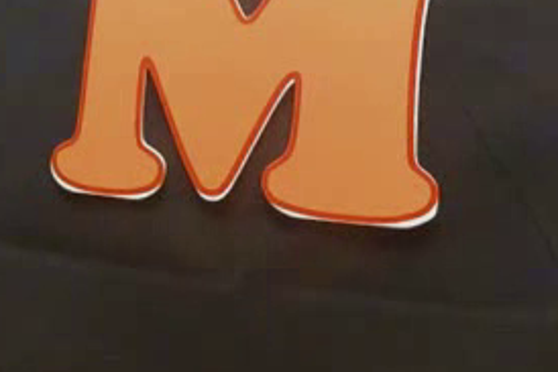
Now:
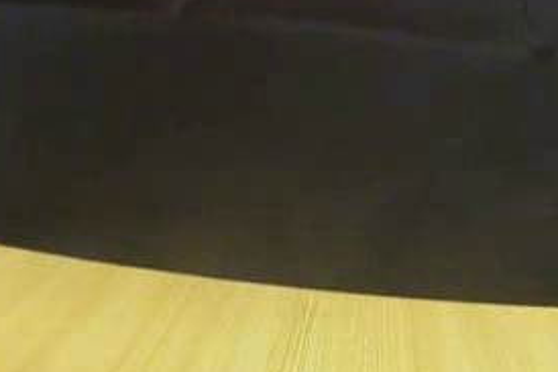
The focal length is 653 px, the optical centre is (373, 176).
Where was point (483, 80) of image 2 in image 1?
[526, 338]
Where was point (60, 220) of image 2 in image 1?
out of view
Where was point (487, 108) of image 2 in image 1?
[530, 363]
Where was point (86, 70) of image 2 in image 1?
[149, 322]
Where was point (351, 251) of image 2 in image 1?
out of view
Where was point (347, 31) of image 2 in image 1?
[397, 299]
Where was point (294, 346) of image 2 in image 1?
out of view
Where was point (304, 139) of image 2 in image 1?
out of view
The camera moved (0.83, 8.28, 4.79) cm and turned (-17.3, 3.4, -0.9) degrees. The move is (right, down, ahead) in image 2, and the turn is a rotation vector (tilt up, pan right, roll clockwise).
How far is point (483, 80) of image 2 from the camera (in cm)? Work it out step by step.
Same point in image 1: (526, 338)
Lens distortion: too large to triangulate
Estimated depth: about 53.0 cm
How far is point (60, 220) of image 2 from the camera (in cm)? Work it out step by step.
Same point in image 1: out of view, so can't triangulate
Estimated depth: about 62.0 cm
